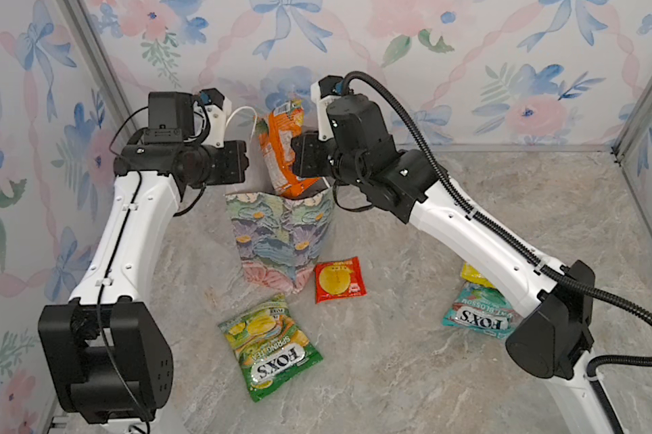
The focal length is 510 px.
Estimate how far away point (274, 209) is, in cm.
82.5
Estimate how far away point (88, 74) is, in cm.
106.1
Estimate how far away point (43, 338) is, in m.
0.45
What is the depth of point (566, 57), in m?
1.08
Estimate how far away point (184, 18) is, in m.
1.01
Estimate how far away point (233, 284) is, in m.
1.00
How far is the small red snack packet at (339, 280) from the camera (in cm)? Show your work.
True span: about 10.1 cm
Edge pixels: (314, 284), (364, 276)
Span in pixels = sqrt((364 - 314)^2 + (284 - 276)^2) = 51 px
Distance from the camera = focal length * true span / span in pixels = 510 * 10.1 / 51 = 101.0 cm
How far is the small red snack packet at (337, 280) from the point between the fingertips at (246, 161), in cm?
29.5
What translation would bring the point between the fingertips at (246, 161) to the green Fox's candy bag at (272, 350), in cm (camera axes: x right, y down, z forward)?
4.4, 32.9, 0.9
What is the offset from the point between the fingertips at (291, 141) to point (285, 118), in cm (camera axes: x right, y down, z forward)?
-1.0, -3.8, 0.3
